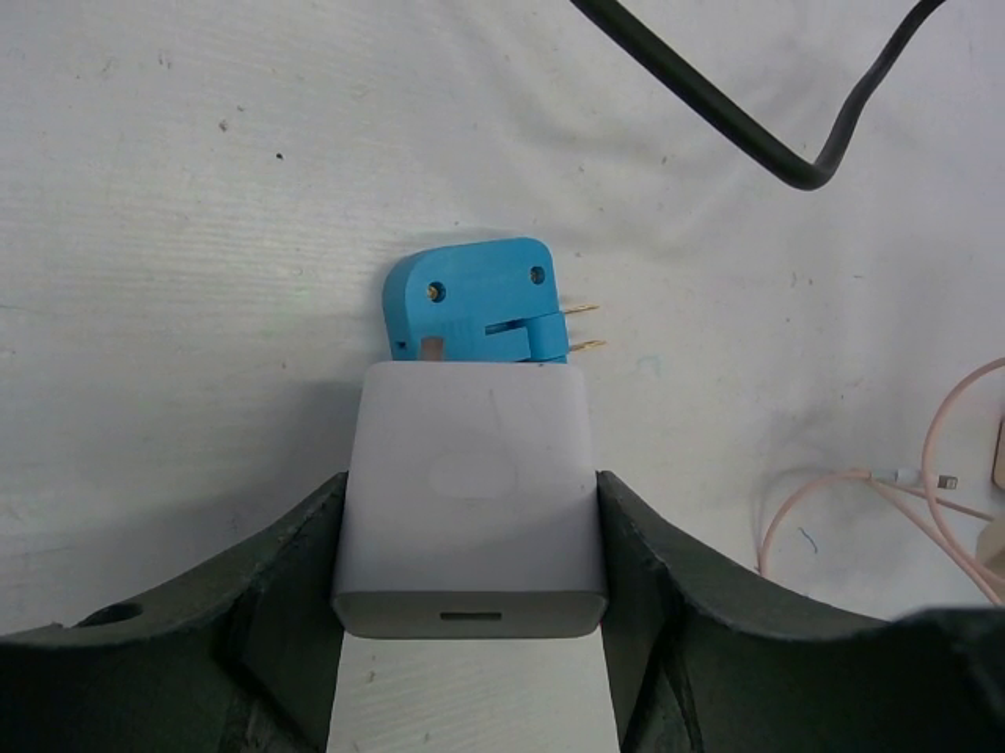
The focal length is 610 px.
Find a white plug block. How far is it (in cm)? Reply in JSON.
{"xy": [468, 540], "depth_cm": 11.7}
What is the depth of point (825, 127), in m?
0.306
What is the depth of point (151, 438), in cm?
14.9
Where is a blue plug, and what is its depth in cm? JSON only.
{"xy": [479, 297], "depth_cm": 18.0}
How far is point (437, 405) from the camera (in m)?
0.136
